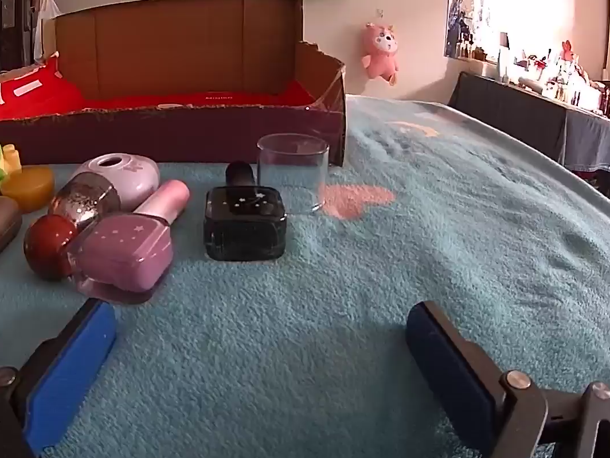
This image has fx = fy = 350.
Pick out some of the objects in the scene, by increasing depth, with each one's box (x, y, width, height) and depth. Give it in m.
- pink nail polish bottle: [67, 180, 123, 122], 0.115 m
- red ball: [24, 214, 52, 67], 0.118 m
- clear glass cup: [257, 133, 72, 82], 0.173 m
- pink plush toy: [361, 23, 38, 63], 1.191 m

